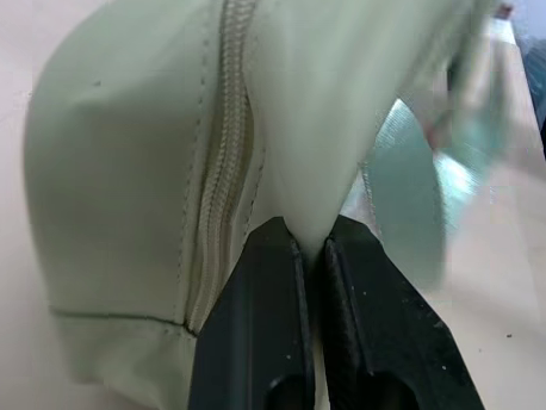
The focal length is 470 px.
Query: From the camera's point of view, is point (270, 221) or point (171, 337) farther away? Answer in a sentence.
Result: I think point (171, 337).
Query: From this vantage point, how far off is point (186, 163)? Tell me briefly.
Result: 0.101 metres.
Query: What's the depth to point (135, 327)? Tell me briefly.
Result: Somewhere near 0.124 metres.
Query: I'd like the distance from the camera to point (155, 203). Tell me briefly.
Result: 0.107 metres from the camera.
